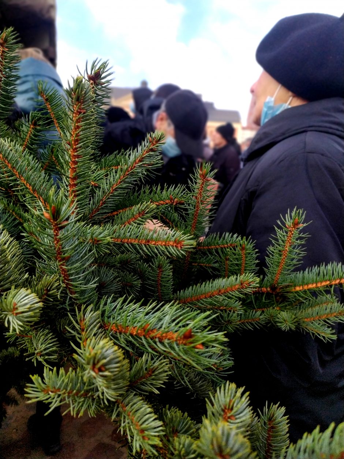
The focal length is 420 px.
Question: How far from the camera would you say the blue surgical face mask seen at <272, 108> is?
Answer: approx. 996 mm

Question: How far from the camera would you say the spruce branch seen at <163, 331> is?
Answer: approx. 455 mm

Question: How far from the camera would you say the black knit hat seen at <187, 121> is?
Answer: approx. 1739 mm

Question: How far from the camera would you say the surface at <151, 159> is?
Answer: approx. 580 mm

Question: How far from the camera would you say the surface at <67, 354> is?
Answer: approx. 522 mm

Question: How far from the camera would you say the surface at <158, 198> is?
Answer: approx. 611 mm

